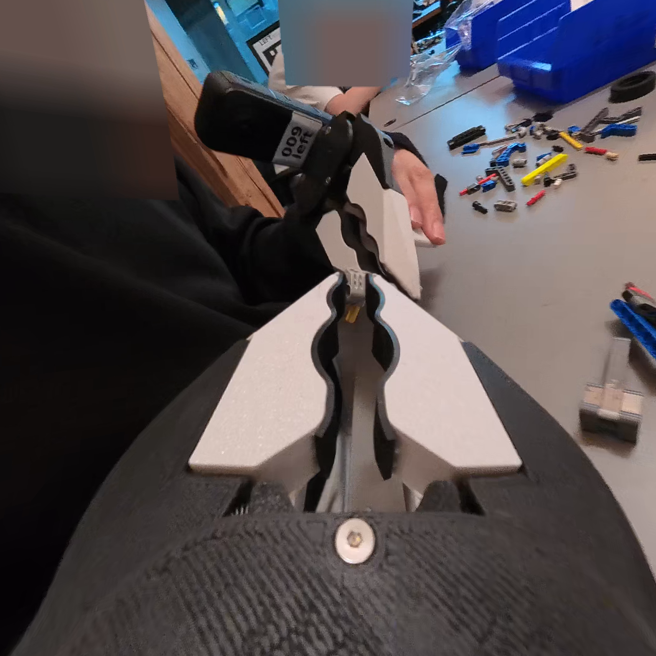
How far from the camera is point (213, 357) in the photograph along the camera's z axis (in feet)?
0.930

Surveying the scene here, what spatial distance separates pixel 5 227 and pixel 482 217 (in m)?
0.384

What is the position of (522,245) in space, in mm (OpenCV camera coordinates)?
(180, -77, 290)

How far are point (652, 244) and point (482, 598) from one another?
0.299 metres

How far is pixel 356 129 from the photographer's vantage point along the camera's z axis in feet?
0.693

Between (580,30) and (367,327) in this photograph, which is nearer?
(367,327)

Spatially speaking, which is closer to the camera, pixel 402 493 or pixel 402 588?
pixel 402 588

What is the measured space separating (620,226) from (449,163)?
28.7 centimetres

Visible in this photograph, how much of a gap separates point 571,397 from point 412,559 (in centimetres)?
19.4

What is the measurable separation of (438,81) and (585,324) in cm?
90.3

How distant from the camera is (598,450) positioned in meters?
0.168

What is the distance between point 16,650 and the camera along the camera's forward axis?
0.162 feet

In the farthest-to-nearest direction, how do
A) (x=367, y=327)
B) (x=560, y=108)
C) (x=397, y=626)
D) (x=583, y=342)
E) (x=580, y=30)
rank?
(x=560, y=108) → (x=580, y=30) → (x=367, y=327) → (x=583, y=342) → (x=397, y=626)

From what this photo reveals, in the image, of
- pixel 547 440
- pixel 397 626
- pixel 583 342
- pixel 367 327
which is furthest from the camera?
pixel 367 327

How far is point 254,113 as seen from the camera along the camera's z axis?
20.7cm

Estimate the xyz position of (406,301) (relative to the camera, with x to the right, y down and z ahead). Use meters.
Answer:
(0.027, -0.010, 0.110)

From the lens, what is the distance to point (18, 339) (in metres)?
0.199

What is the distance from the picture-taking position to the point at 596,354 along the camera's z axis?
0.198 meters

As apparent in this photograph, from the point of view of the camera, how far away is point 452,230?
0.359m

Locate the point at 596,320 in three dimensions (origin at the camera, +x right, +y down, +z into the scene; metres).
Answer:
(0.181, -0.006, 0.210)

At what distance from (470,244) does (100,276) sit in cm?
31.6

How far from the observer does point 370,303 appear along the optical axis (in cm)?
12.3

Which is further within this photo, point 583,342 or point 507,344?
point 507,344
